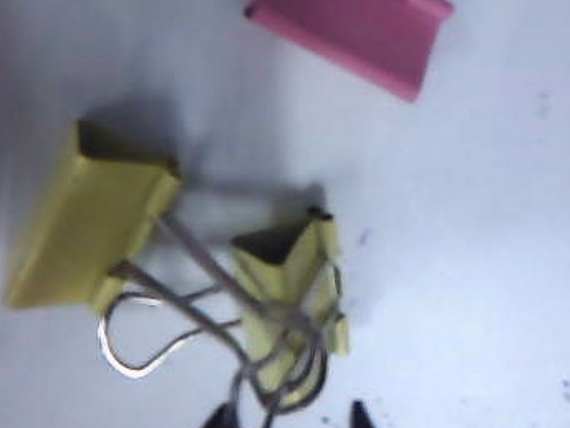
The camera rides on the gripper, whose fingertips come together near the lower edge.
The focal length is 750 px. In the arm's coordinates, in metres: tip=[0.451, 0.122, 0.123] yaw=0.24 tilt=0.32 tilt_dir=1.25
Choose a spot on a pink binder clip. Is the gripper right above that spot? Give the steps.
Pink binder clip: at (348, 4)
Where the gripper would land: (290, 333)
Gap right in the picture ~ 0.009 m
Gap up in the picture ~ 0.049 m
Picture right, in the arm's axes = (cos(yaw), sin(yaw)) = (cos(0.24), sin(0.24)) = (0.971, 0.238)
Picture up, in the arm's axes = (-sin(yaw), cos(yaw)) = (-0.238, 0.971)
Move = gap right * picture right + gap up * picture up = 0.009 * (0.971, 0.238) + 0.049 * (-0.238, 0.971) = (-0.003, 0.050) m
Target = tip + move = (0.451, 0.122) + (-0.003, 0.050) = (0.448, 0.172) m
Length of the move = sqrt((-0.003)**2 + 0.050**2) = 0.050 m
Lined up (within 0.02 m)? 0.050 >= 0.02, so no
